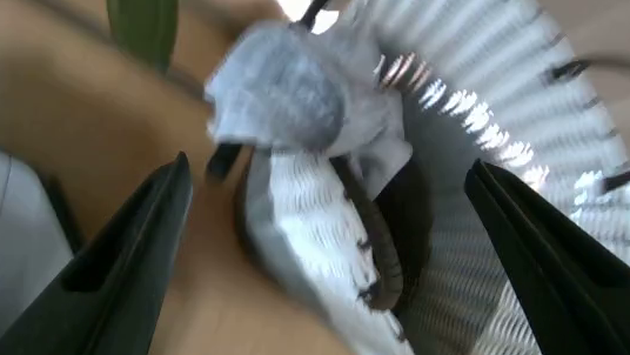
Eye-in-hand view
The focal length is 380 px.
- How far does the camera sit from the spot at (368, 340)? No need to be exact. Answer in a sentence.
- The camera's distance to the spot at (368, 340) comes out to 37 centimeters.
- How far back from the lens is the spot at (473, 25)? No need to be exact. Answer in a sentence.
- The scene depth at the spot at (473, 25) is 49 centimeters.
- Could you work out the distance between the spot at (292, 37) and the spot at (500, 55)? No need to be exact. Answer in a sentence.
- Measured in 3D, the distance from the spot at (292, 37) to the spot at (500, 55) is 36 centimeters.
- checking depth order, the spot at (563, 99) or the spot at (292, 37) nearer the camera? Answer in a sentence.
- Of the spot at (563, 99) and the spot at (292, 37), the camera is closer to the spot at (292, 37).
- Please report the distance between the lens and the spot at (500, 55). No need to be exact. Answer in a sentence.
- Measured from the camera, the spot at (500, 55) is 49 centimeters away.
